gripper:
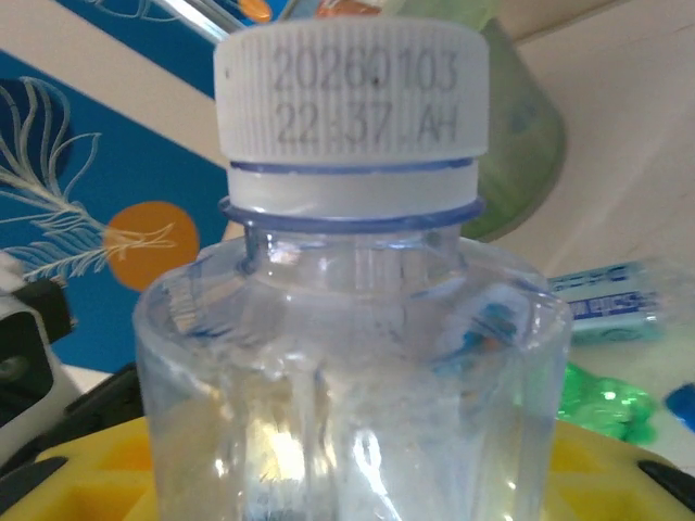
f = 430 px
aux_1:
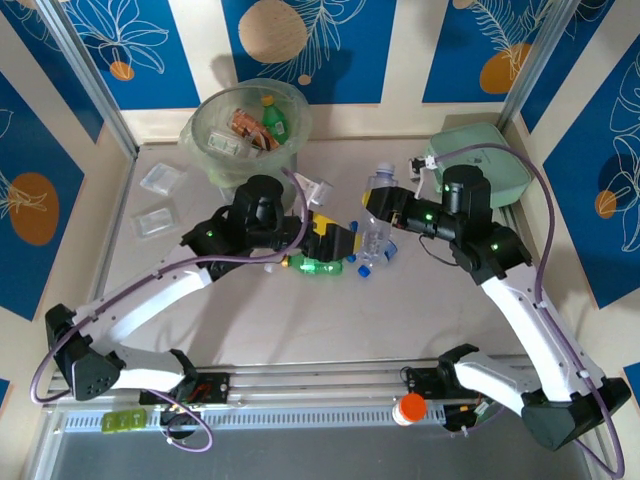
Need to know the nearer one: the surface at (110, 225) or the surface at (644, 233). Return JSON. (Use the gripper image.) {"estimate": "surface at (644, 233)"}
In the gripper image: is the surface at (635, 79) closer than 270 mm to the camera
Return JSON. {"estimate": false}
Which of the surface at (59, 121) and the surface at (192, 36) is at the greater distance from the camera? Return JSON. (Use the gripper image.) {"estimate": "surface at (192, 36)"}
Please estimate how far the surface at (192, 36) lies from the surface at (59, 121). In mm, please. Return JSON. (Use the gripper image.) {"estimate_mm": 277}
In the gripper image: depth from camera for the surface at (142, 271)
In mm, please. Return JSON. {"estimate_mm": 733}
